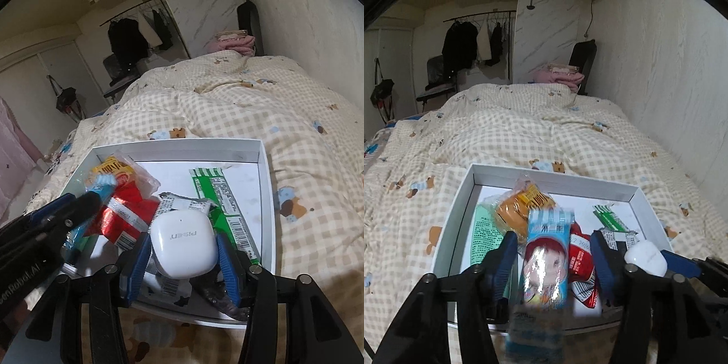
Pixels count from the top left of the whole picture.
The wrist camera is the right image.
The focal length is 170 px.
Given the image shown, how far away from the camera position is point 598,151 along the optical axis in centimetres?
29.6

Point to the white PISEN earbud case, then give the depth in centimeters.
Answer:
[646,259], 13.0 centimeters

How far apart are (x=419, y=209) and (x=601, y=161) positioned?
1.057 feet

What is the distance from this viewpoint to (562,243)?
0.11m

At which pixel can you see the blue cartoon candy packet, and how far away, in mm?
(546, 261), 99 mm

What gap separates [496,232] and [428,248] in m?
0.08

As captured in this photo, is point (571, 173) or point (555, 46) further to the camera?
point (555, 46)

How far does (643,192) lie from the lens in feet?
0.87

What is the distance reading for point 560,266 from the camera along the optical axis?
0.320 ft

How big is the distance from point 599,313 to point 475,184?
8.85 inches

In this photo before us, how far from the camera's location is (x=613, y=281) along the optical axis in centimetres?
6.5

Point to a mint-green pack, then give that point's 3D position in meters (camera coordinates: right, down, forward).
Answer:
[484,238], at (-0.062, 0.056, 0.160)

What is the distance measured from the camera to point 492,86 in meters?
0.81

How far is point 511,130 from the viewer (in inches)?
12.81

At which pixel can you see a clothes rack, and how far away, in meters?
[509, 47], 1.535 meters

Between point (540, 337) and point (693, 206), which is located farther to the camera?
point (693, 206)

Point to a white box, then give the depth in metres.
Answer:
(552, 179), 0.239 metres

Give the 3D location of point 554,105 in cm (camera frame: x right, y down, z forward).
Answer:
(3.2, -32.1, 67.0)

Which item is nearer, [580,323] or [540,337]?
[540,337]

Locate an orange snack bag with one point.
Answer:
[521, 207]

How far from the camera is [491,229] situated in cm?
17.2

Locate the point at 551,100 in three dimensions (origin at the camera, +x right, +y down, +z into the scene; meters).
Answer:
(0.024, -0.401, 0.779)
